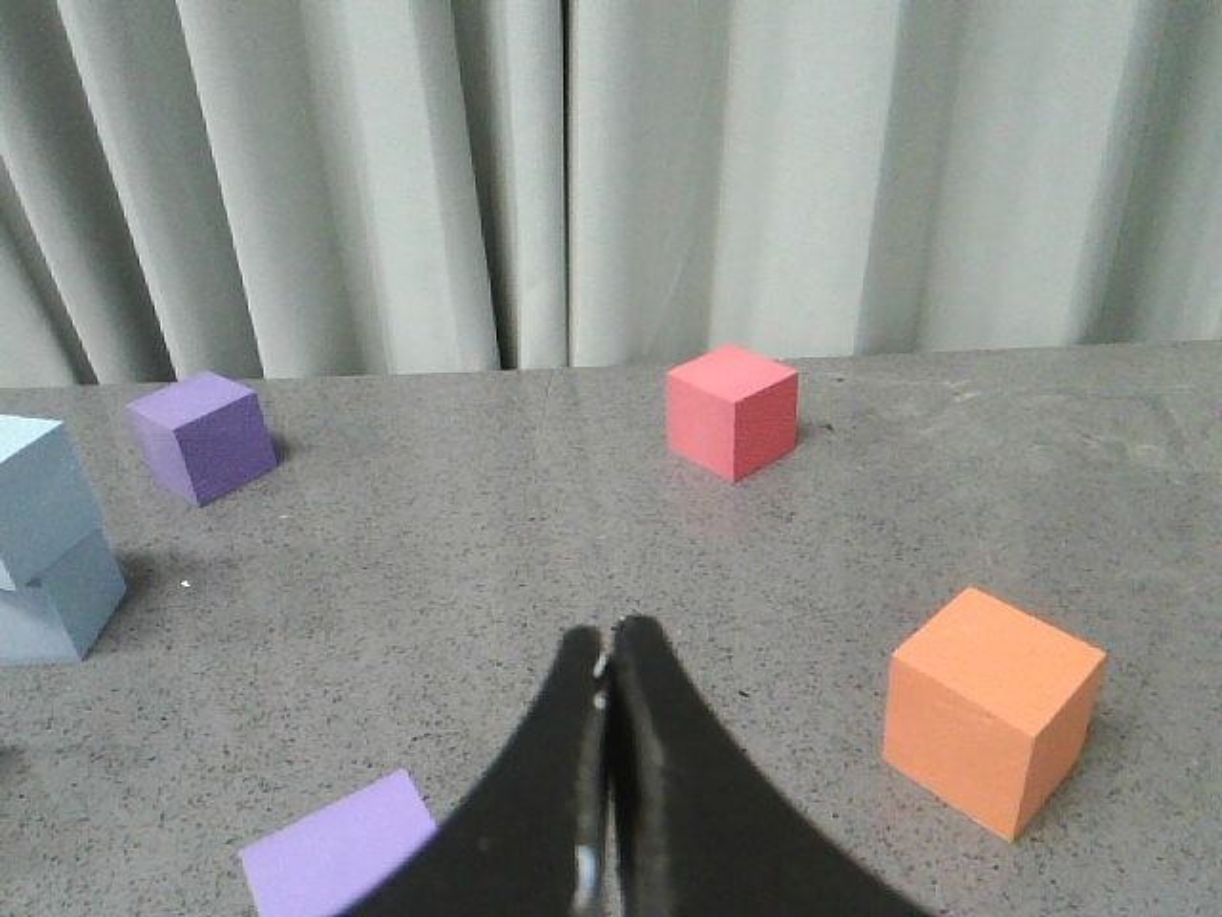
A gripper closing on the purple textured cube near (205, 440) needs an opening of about 8.3 cm.
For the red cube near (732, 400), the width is 8.2 cm.
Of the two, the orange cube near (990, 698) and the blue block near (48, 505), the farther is the blue block.
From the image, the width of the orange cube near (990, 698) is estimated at 8.7 cm.
